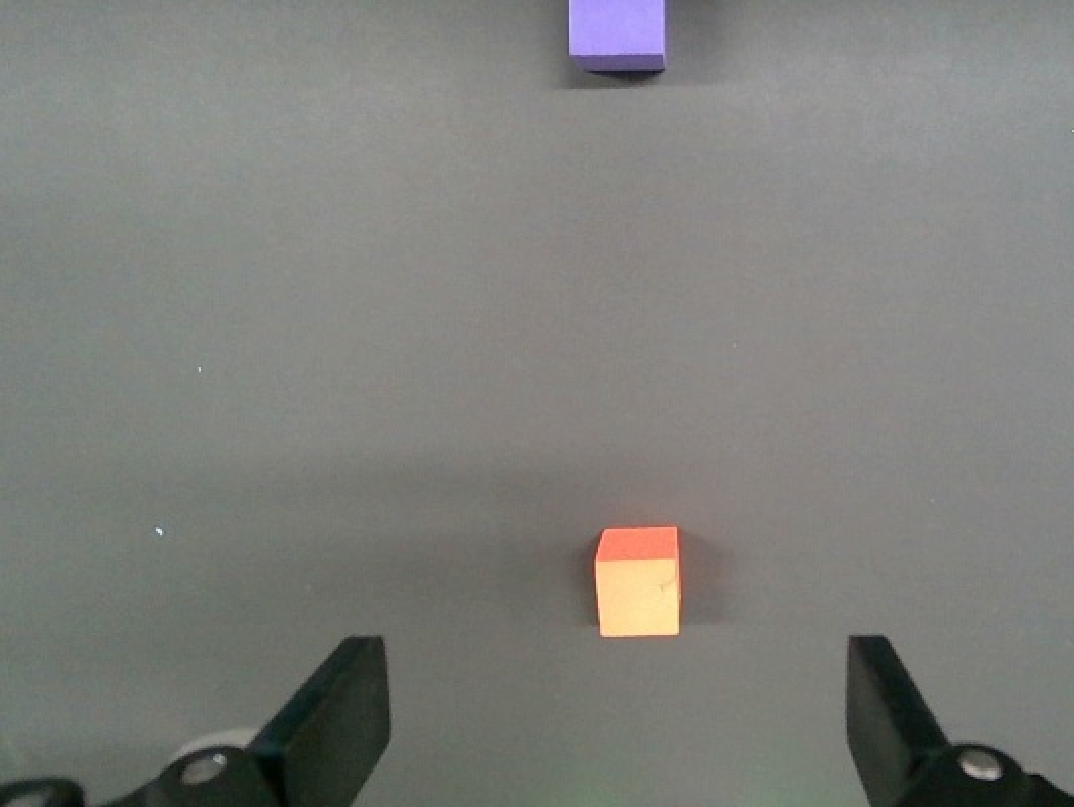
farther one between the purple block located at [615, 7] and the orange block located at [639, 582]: the orange block
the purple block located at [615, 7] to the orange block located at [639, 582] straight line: 0.401 m
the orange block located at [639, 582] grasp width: 0.065 m
